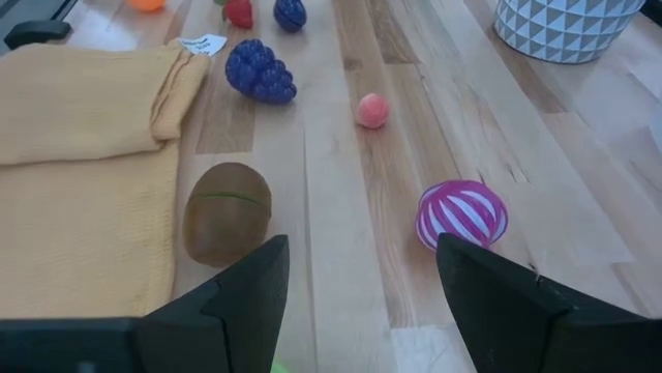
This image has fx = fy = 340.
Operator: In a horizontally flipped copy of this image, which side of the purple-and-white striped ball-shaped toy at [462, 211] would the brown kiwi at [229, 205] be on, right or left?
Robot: Right
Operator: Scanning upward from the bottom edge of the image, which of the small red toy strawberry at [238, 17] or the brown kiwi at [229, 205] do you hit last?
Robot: The small red toy strawberry
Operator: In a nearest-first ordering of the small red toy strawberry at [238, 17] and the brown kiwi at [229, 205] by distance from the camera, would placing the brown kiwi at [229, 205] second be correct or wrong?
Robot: Wrong
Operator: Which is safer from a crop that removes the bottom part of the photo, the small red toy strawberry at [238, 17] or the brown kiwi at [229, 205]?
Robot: The small red toy strawberry
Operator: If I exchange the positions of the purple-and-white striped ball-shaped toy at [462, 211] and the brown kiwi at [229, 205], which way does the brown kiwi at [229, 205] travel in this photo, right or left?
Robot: Right
